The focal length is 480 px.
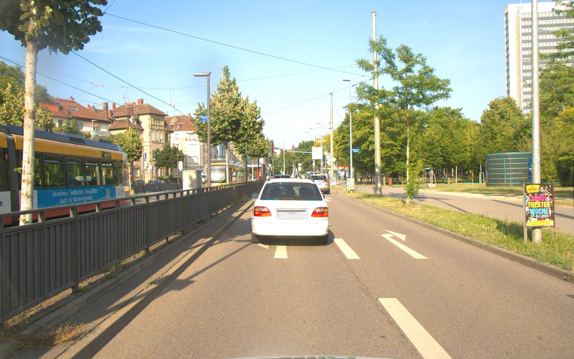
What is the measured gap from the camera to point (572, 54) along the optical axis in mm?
18527

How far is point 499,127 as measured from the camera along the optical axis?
221 ft

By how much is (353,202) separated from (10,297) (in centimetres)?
2340

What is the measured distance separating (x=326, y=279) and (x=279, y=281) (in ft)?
2.49

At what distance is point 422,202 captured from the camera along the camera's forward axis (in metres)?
23.4

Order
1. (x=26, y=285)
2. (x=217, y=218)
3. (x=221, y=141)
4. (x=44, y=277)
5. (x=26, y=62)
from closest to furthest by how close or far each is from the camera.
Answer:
(x=26, y=285), (x=44, y=277), (x=26, y=62), (x=217, y=218), (x=221, y=141)

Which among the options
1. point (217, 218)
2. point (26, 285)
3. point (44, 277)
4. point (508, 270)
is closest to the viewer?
point (26, 285)

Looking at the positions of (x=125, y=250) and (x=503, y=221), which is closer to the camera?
(x=125, y=250)

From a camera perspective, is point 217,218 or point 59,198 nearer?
point 217,218

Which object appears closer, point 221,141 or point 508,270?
point 508,270

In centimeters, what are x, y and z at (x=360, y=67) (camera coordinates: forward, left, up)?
(1954, -280, 420)

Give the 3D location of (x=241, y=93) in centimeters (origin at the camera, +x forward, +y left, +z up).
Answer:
(2526, 261, 414)

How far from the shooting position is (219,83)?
83.2 ft

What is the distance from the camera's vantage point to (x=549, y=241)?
9995mm

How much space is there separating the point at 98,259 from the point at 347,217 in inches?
515

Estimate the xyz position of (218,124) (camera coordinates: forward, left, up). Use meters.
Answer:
(24.00, 3.65, 2.44)

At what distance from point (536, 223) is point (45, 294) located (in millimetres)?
9318

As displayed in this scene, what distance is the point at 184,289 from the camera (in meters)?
6.83

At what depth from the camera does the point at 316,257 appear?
9.52 meters

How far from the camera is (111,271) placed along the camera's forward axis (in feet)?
21.5

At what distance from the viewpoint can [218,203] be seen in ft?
55.0

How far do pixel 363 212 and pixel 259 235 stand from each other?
10.8 meters

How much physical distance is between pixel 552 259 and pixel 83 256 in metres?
7.44
